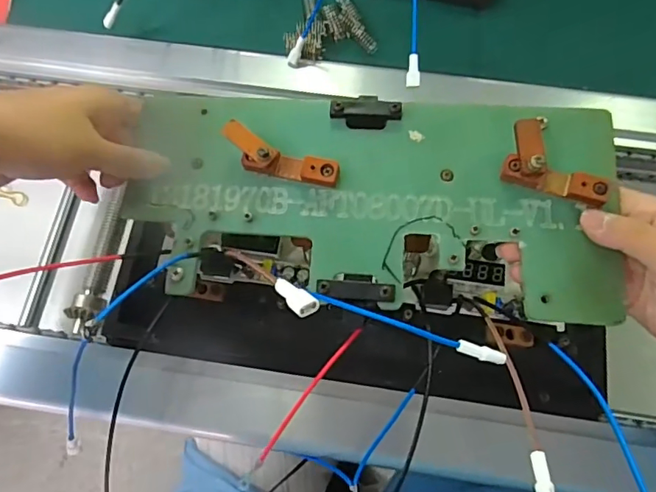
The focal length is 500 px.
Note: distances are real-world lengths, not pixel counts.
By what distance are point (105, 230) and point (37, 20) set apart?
193 mm

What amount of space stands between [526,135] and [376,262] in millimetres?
114

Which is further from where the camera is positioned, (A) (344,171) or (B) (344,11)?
(B) (344,11)

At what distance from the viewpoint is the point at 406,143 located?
31.3cm

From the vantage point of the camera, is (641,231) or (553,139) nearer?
(641,231)

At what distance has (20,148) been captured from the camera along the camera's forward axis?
0.25 m

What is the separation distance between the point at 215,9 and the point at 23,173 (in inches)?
9.56

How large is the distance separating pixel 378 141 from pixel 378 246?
0.227 ft

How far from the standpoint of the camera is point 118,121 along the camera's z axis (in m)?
0.31

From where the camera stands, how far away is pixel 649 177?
1.357ft

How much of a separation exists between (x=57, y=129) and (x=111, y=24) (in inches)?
7.34

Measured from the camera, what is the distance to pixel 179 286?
30.1 cm

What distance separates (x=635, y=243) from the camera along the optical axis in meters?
0.27

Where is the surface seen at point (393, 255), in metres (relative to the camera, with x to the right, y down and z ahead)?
(0.039, 0.006, 0.295)

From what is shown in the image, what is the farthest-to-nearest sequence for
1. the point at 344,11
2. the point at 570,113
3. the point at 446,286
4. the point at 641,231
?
the point at 344,11 → the point at 446,286 → the point at 570,113 → the point at 641,231

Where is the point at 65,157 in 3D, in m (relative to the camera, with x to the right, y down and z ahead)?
(-0.143, -0.048, 0.271)

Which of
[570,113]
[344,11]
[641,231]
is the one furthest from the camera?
[344,11]

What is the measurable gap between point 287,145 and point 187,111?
7.2 centimetres

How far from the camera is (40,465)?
1.03 metres

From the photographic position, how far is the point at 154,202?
31.5cm

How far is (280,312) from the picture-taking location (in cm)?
34.3

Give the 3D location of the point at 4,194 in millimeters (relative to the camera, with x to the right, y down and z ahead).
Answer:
(-321, -51, 492)

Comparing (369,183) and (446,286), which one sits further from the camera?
(446,286)
